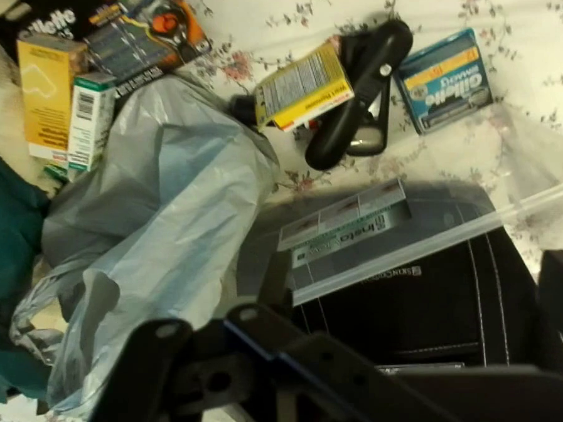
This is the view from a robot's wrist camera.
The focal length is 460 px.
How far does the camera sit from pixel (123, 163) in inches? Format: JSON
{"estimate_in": 21.2}
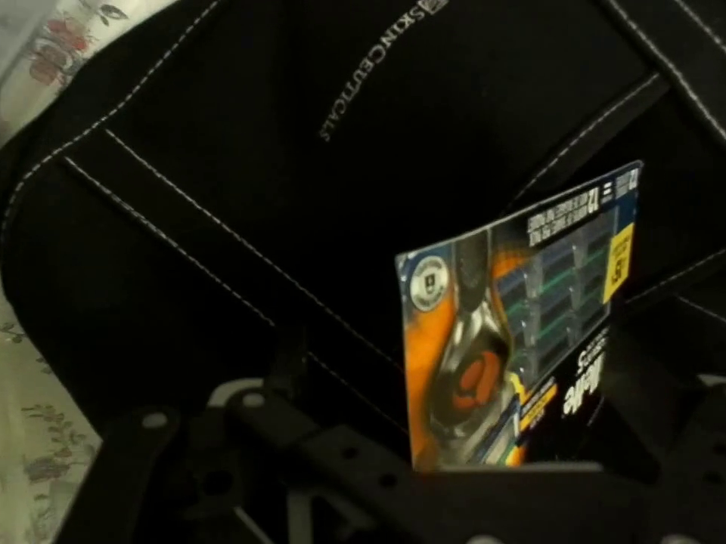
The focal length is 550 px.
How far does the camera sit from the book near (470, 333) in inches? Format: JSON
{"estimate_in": 6.5}
